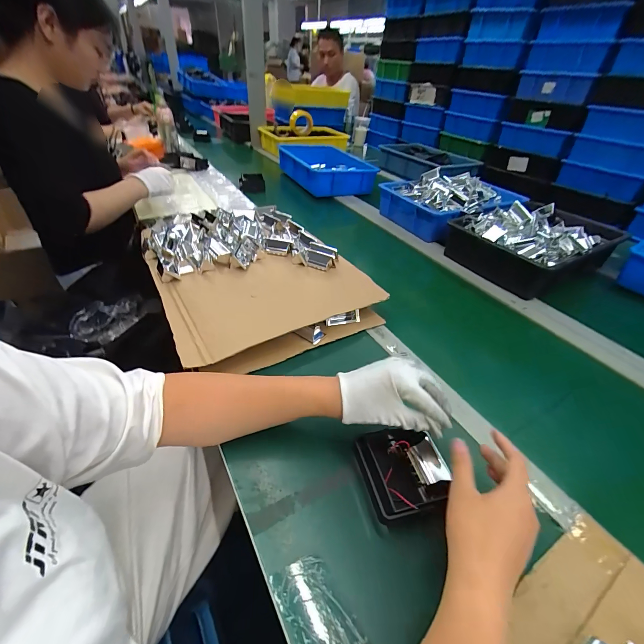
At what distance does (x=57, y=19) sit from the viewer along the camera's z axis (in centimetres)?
66.6

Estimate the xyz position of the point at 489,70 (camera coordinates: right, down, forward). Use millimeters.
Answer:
(698, -1049, 1301)

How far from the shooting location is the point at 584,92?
1123 millimetres

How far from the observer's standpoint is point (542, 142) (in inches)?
47.17

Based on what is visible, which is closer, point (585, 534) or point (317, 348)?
point (585, 534)

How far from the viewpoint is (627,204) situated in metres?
1.059

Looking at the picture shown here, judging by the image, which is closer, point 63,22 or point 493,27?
point 63,22

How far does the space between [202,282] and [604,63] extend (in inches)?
57.29

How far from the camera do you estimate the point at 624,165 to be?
1.045m

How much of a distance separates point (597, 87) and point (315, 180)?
989 millimetres

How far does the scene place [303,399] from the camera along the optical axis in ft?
1.203

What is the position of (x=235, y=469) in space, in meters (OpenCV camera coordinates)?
(-0.101, 0.173, 0.365)

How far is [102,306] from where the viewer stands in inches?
33.20

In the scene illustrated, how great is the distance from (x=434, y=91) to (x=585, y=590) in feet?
5.878

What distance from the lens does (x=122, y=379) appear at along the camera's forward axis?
0.340 metres

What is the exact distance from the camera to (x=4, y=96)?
2.175ft

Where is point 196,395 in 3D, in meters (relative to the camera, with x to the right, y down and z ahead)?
(-0.151, 0.088, 0.376)

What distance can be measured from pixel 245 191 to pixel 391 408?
106.0cm

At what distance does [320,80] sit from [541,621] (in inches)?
117.10

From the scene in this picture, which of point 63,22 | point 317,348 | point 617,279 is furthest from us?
point 617,279

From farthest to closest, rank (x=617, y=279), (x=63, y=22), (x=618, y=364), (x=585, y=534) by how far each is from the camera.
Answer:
1. (x=617, y=279)
2. (x=63, y=22)
3. (x=618, y=364)
4. (x=585, y=534)

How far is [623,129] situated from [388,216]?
825 mm
